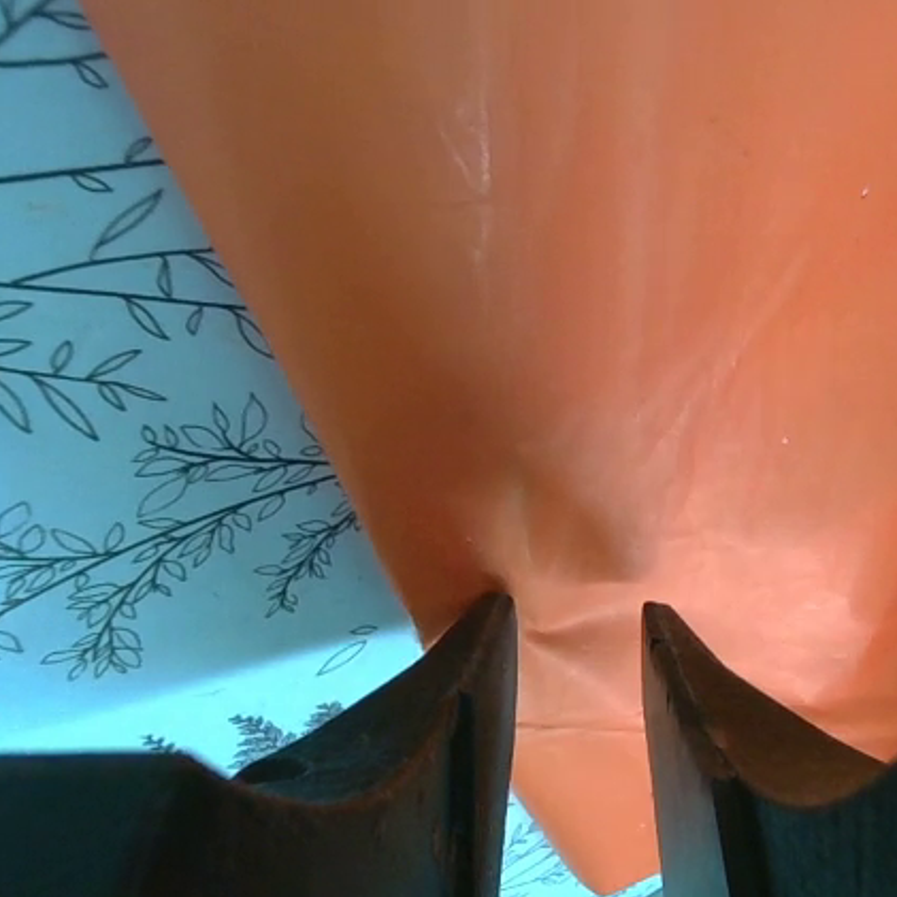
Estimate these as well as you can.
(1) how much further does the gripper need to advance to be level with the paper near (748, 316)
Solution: 0.028 m
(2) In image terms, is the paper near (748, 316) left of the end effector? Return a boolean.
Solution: False
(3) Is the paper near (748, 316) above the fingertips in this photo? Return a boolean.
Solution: True
